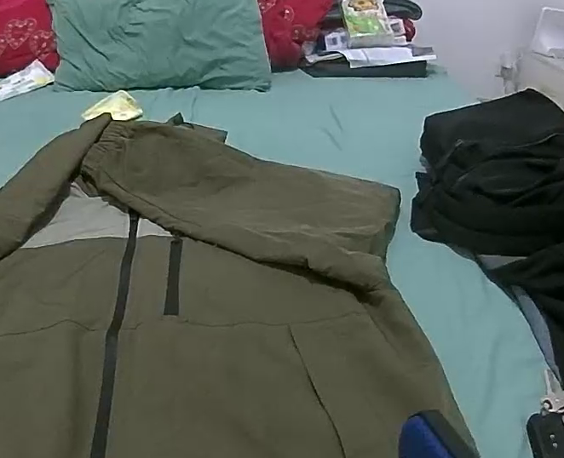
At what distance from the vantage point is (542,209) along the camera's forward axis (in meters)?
0.592

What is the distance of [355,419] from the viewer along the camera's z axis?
440mm

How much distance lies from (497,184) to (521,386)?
288 mm

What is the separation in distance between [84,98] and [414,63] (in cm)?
92.3

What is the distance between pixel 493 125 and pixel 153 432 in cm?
68.4

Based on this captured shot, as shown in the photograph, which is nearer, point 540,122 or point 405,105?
point 540,122

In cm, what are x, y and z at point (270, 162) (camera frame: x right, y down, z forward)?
(-1.7, -10.7, 84.2)

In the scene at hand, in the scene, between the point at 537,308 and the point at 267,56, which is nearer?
the point at 537,308

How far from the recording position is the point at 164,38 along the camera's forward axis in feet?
4.269

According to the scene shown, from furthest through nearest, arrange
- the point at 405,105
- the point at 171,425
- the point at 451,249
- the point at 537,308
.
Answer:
the point at 405,105
the point at 451,249
the point at 537,308
the point at 171,425

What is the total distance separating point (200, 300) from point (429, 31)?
6.546ft

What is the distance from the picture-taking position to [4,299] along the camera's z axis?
561mm

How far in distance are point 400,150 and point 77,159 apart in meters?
0.584

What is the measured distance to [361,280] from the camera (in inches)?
23.31

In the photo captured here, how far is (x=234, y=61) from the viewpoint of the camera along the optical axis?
1294 mm

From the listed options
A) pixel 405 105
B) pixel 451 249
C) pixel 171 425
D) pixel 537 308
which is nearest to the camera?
pixel 171 425

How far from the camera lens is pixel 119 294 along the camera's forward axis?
578 mm

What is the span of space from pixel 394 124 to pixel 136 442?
34.63 inches

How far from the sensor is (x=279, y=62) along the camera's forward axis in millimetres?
1453

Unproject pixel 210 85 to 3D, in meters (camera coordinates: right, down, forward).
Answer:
(-0.176, -0.370, 1.313)

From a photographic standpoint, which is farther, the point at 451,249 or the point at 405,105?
the point at 405,105

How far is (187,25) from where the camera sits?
4.231ft

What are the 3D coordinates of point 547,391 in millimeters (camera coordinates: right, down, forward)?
(286, 159, 484)
